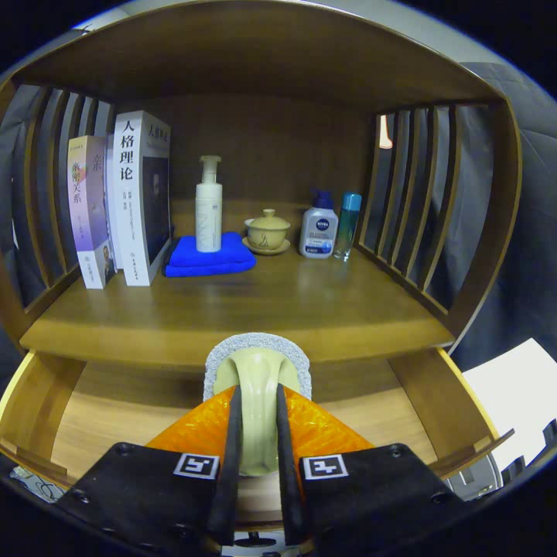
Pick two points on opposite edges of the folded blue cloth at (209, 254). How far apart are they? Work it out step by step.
Physical size ≈ 12.3 cm
Opposite edges: (170, 257), (250, 251)
Size in pixels = √((250 − 170)² + (257 − 251)²) = 80 px
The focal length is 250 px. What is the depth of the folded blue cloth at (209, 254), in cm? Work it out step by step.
Depth = focal length × physical size / size in pixels = 250 × 12.3 / 80 = 38.4 cm
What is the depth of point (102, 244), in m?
0.30
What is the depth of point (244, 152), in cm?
41.4
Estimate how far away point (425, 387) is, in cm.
27.1
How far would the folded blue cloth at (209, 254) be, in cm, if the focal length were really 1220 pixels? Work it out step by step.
Depth = focal length × physical size / size in pixels = 1220 × 12.3 / 80 = 187.6 cm
